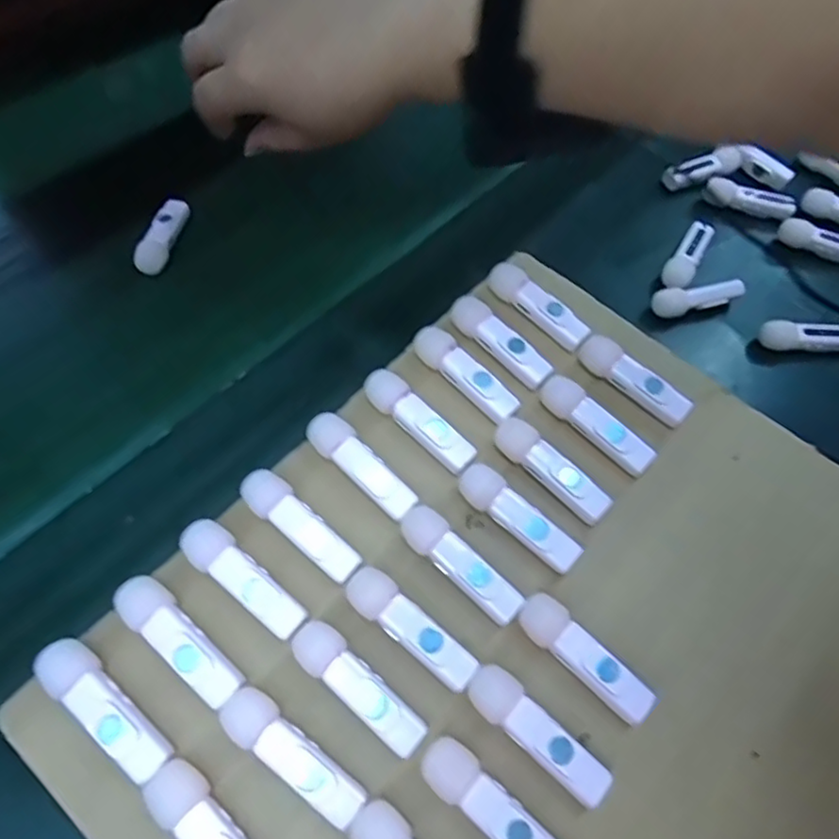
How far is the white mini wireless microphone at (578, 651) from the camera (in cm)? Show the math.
Opposite edges: (524, 603), (650, 711)
Real span parallel to the image plane ≈ 7.1 cm
Span in pixels = √((650 − 524)² + (711 − 603)²) = 166 px
Focal length ≈ 640 px
Distance = focal length × real span / span in pixels = 640 × 7.1 / 166 = 27.4 cm
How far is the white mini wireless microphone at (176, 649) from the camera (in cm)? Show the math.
Opposite edges: (122, 584), (233, 694)
Real span parallel to the image plane ≈ 6.4 cm
Span in pixels = √((233 − 122)² + (694 − 584)²) = 156 px
Distance = focal length × real span / span in pixels = 640 × 6.4 / 156 = 26.3 cm
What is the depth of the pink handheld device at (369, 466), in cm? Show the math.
Opposite edges: (314, 418), (407, 511)
Real span parallel to the image plane ≈ 6.3 cm
Span in pixels = √((407 − 314)² + (511 − 418)²) = 132 px
Distance = focal length × real span / span in pixels = 640 × 6.3 / 132 = 30.5 cm
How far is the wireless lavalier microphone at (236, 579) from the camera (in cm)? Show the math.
Opposite edges: (186, 528), (301, 625)
Real span parallel to the image plane ≈ 6.5 cm
Span in pixels = √((301 − 186)² + (625 − 528)²) = 150 px
Distance = focal length × real span / span in pixels = 640 × 6.5 / 150 = 27.7 cm
